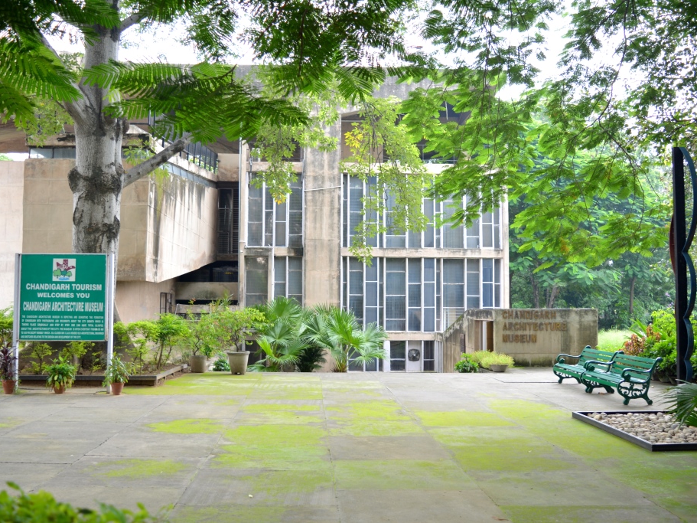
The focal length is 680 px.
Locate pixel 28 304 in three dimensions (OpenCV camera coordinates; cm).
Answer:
(-538, 72, 1139)

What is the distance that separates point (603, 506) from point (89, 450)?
4934 mm

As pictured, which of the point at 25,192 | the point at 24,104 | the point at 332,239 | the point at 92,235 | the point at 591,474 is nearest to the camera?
the point at 24,104

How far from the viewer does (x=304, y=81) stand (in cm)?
286

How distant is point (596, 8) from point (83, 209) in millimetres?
9957

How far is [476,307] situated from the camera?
30.0 meters

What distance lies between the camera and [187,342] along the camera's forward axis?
14.3 m

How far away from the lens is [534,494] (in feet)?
18.5

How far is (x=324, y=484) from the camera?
5.82m

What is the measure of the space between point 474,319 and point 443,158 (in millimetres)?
11582

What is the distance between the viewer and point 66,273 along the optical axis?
11.5 meters

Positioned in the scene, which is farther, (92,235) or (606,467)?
(92,235)

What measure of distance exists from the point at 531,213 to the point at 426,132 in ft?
6.35

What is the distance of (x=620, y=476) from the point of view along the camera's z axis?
628cm

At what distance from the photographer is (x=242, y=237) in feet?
96.1

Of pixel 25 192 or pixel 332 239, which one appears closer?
pixel 25 192

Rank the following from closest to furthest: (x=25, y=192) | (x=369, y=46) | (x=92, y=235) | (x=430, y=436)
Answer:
(x=369, y=46) → (x=430, y=436) → (x=92, y=235) → (x=25, y=192)

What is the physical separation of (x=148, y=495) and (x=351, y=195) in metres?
25.0

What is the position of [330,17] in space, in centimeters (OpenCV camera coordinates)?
(-8, -114, 316)

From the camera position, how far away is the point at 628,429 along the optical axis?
8361 millimetres

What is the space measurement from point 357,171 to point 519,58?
775 cm

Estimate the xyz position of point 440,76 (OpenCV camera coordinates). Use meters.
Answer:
(1.08, -2.18, 7.93)

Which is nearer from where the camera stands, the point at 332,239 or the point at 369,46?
the point at 369,46
